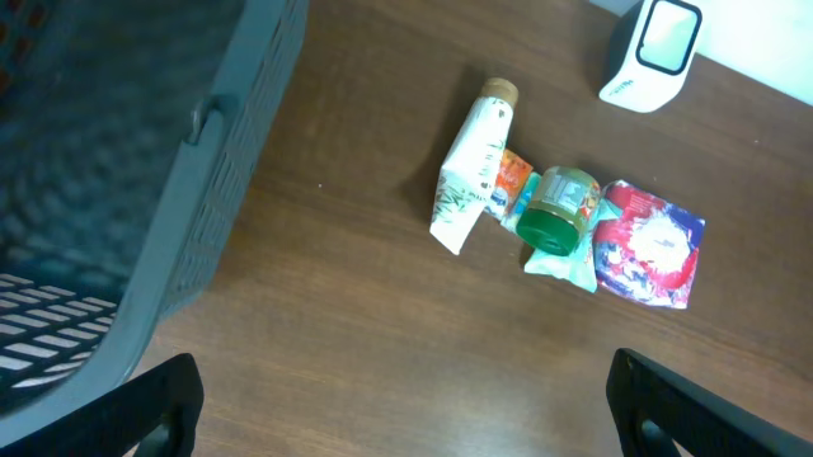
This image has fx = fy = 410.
- How far forward until the jaws are level with the pale green packet at column 572, row 267? Answer in centimeters. Roughly is fine. Format: JSON
- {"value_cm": 34}
- What is the current distance between the fingertips and the tube at column 470, row 169? Answer in centimeters. Roughly is fine. Format: JSON
- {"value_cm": 40}
- The pale green packet at column 572, row 267 is on the left or the right of the end effector? Format: JSON
- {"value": "right"}
